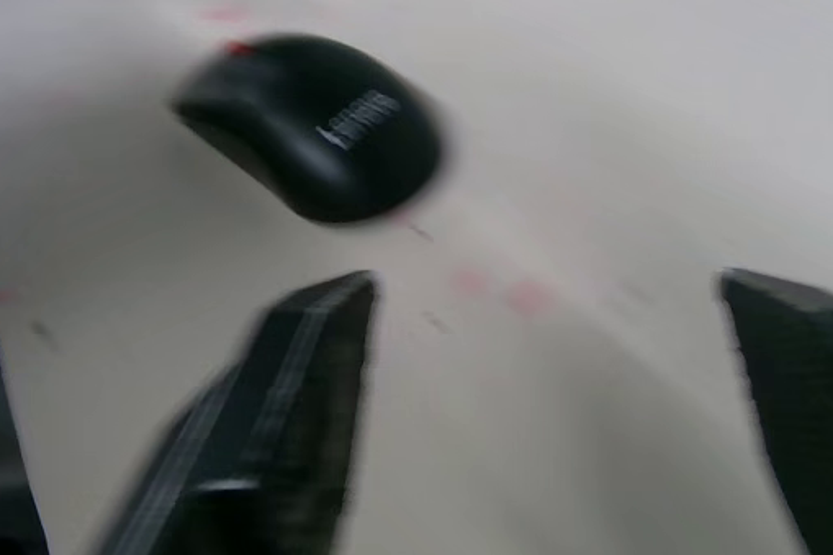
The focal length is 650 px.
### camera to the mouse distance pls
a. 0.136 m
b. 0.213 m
b

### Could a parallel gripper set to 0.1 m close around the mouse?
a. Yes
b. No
a

